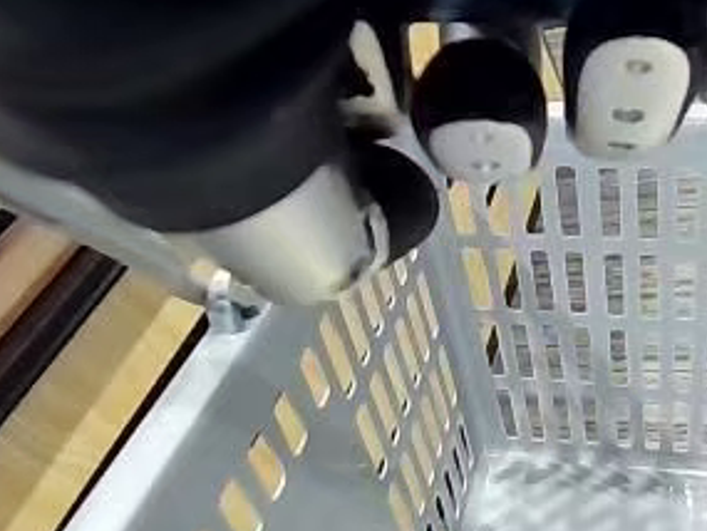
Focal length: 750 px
The estimated depth of point (564, 475) from the camera is thirty-eight centimetres.
Checking point (700, 172) against point (467, 38), the farther from the camera turns out to be point (700, 172).
Looking through the camera, point (648, 378) is about thirty-three centimetres away.
Measured from the camera, point (197, 222) is eight centimetres away.
From point (643, 460) to point (199, 527) it is twenty-five centimetres.
Point (199, 527) has a depth from the camera of nineteen centimetres.
The Euclidean distance from point (564, 475) to point (700, 172) measures eighteen centimetres.
